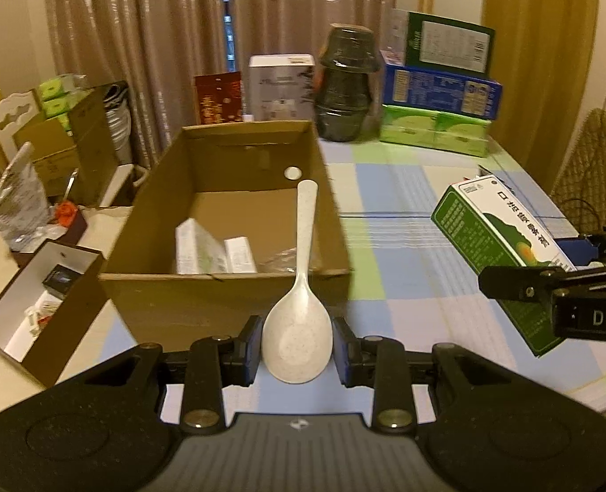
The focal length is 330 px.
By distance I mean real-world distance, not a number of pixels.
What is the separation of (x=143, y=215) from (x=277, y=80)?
443 mm

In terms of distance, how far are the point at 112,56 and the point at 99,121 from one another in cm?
53.2

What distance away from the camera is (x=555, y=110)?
2.711 feet

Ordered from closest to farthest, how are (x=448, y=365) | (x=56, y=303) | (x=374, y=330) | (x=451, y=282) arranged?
1. (x=448, y=365)
2. (x=374, y=330)
3. (x=451, y=282)
4. (x=56, y=303)

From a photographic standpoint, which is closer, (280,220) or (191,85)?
(280,220)

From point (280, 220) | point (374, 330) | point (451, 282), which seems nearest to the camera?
point (374, 330)

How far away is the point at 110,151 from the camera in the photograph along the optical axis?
1.26m

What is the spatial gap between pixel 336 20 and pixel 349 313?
1500 millimetres

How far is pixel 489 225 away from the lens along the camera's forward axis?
160 millimetres

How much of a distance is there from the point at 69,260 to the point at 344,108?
0.79 metres

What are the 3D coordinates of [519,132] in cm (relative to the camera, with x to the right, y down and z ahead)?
(72.4, -37.8, 88.5)

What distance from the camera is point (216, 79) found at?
0.61m

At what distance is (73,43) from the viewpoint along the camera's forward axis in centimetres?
124.2

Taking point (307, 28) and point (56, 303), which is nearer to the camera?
point (56, 303)

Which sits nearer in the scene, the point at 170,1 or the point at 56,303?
the point at 56,303

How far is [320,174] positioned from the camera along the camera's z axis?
412mm

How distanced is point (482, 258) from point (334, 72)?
1.939 ft

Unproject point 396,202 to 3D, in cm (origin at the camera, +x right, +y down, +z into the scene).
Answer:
(16.2, -7.6, 55.7)

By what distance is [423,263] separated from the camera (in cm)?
44.6

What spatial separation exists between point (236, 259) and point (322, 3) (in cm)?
149.3

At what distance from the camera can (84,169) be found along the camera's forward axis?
99.0cm

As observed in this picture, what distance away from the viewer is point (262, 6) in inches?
51.02

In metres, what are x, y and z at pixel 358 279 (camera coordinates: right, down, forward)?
(0.071, 0.043, 0.423)
